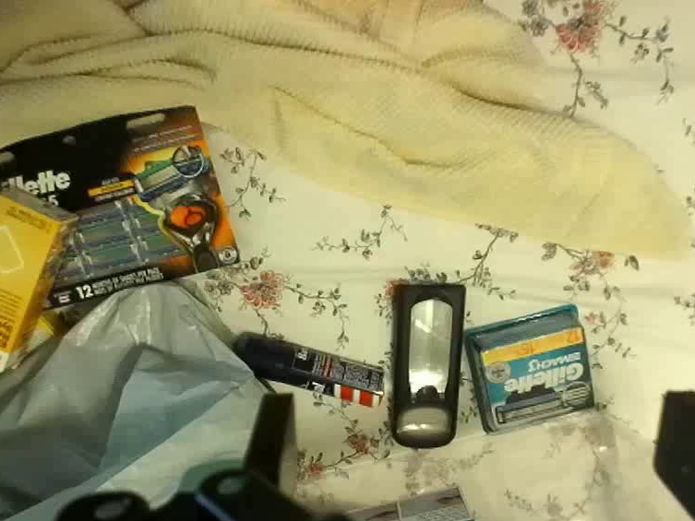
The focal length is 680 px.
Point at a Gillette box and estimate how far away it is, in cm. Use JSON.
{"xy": [121, 169], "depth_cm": 53.1}
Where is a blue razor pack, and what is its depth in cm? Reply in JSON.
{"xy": [527, 351], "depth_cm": 57.0}
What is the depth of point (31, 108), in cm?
49.1
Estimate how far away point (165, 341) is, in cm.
55.2
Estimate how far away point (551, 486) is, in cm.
64.4
